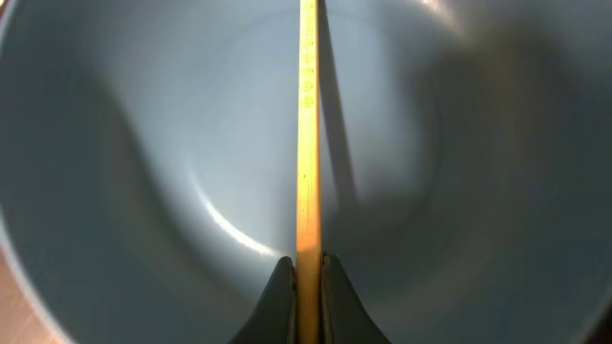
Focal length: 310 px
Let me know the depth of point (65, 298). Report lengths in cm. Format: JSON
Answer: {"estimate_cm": 8.7}
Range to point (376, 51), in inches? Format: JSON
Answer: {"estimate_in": 5.7}
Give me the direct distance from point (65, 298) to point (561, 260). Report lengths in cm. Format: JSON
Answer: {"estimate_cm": 14.8}
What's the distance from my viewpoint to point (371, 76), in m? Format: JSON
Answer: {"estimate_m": 0.143}
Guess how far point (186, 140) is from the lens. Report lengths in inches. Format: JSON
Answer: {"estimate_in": 5.4}
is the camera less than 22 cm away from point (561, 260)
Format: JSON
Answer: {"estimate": true}
